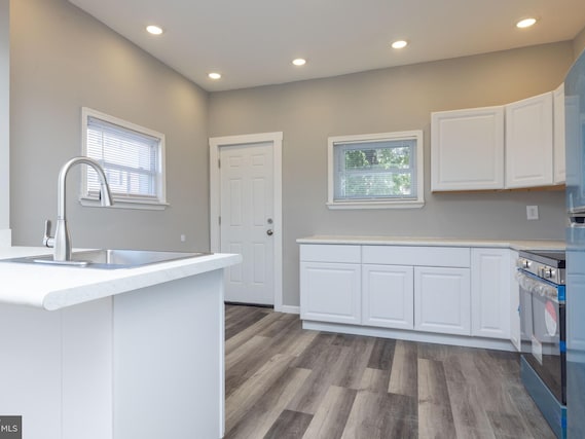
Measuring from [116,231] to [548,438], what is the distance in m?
3.25

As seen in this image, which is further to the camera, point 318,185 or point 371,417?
point 318,185

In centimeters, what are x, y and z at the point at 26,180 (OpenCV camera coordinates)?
(-180, -26, 217)

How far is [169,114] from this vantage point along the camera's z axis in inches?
142

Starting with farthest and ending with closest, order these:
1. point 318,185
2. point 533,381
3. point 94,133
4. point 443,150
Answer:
point 318,185 > point 443,150 > point 94,133 > point 533,381

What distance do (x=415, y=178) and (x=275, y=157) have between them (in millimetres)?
1642

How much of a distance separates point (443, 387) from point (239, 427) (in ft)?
4.55

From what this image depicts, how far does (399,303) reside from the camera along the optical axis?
10.3ft

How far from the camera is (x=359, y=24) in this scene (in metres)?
2.89

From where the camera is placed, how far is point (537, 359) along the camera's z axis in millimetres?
2013

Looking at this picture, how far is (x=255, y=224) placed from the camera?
423 centimetres

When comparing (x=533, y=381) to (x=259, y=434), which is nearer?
(x=259, y=434)

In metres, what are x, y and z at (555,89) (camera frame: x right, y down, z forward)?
(2.25, -1.11, 2.94)

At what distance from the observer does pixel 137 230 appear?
3147 millimetres

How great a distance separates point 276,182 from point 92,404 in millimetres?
3304

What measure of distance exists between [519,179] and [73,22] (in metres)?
3.90

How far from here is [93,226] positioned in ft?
8.74

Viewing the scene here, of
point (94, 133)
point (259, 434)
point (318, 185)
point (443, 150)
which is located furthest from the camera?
point (318, 185)

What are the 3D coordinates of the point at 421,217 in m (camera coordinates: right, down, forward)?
(1.37, -0.02, 3.61)

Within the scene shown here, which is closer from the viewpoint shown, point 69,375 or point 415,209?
point 69,375

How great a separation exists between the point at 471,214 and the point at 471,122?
91 cm

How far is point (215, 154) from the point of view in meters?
4.33

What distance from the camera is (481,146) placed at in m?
3.17
